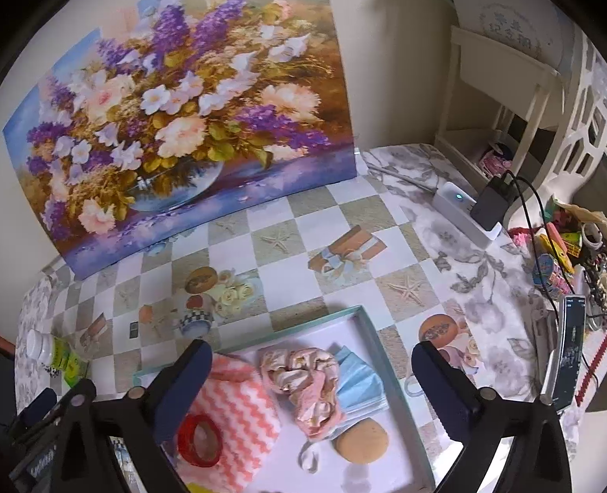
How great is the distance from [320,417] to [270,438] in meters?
0.059

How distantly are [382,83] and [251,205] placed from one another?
0.329 m

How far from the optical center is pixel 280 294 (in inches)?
11.17

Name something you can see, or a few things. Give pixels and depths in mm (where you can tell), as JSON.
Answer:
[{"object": "crumpled peach floral fabric", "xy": [305, 379], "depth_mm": 190}, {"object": "pink-and-white zigzag cloth", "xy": [242, 422], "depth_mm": 183}, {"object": "teal-rimmed tray", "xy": [368, 331], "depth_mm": 234}, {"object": "tan round puff", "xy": [362, 442], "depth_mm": 166}, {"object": "large flower painting", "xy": [179, 123], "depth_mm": 267}, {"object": "red tape ring", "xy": [198, 440]}]

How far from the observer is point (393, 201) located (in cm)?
34.3

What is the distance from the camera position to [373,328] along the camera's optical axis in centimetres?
21.9

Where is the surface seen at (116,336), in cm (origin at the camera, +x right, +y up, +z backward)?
(-29.2, -13.0, -27.1)

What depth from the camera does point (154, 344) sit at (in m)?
0.261

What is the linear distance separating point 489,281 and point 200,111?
451mm

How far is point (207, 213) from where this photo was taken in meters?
0.358

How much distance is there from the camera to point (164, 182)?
0.309 meters

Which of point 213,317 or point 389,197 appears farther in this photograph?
point 389,197

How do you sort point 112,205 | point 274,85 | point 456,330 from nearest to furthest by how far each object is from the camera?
point 456,330, point 274,85, point 112,205

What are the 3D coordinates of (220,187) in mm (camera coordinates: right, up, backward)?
(-124, 90, -340)

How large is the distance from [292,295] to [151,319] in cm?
21.0

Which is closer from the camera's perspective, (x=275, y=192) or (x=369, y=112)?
(x=275, y=192)

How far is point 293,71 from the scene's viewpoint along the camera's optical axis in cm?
26.4

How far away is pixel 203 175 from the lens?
0.322m
